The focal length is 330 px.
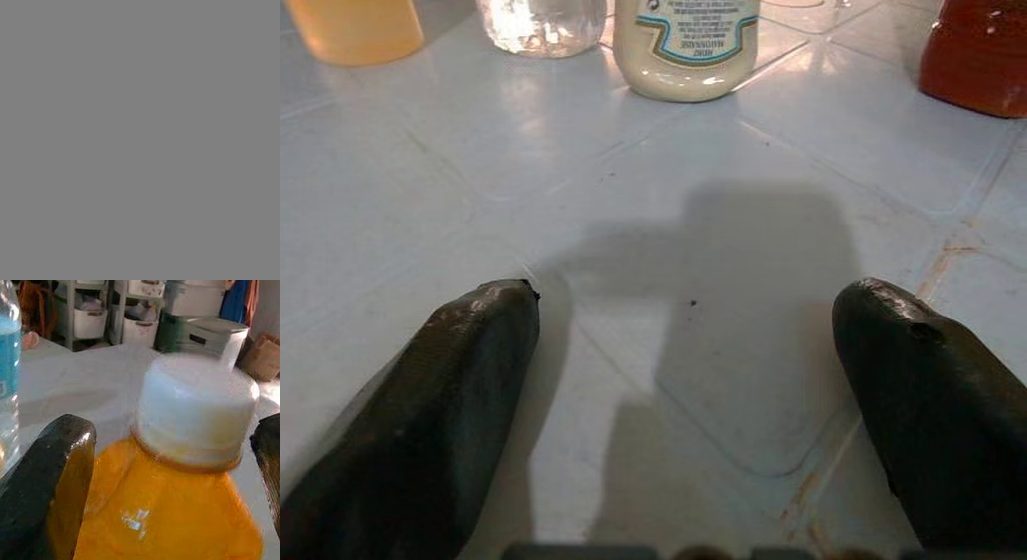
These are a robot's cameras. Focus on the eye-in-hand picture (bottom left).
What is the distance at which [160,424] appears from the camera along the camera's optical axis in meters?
0.079

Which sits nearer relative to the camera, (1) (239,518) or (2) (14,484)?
(2) (14,484)

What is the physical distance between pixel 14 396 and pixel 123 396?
0.250m

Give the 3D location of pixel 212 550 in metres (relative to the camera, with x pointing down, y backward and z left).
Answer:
(0.034, -0.088, -0.019)

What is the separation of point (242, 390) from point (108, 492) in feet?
0.146

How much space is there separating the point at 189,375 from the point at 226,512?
3.9 cm

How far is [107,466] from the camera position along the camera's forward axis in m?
0.094

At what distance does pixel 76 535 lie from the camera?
0.263 ft

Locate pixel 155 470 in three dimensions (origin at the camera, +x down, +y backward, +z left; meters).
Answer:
(0.013, -0.084, -0.004)

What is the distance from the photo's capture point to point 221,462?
0.268ft

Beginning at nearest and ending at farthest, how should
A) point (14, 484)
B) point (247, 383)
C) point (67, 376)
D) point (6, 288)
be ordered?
point (14, 484), point (247, 383), point (6, 288), point (67, 376)

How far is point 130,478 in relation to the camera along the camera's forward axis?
8.8cm

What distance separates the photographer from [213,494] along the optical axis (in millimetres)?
87

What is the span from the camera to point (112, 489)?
3.58 inches

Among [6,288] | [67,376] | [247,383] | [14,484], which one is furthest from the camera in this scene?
[67,376]

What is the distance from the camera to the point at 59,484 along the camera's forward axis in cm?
6.6

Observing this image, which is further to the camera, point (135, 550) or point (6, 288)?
point (6, 288)

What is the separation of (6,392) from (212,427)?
0.228 meters

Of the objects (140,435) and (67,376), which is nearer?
(140,435)

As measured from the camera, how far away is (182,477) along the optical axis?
84 millimetres

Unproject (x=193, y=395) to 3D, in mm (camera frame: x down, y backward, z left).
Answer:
(-5, -73, -12)

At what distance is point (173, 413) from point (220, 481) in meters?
0.026
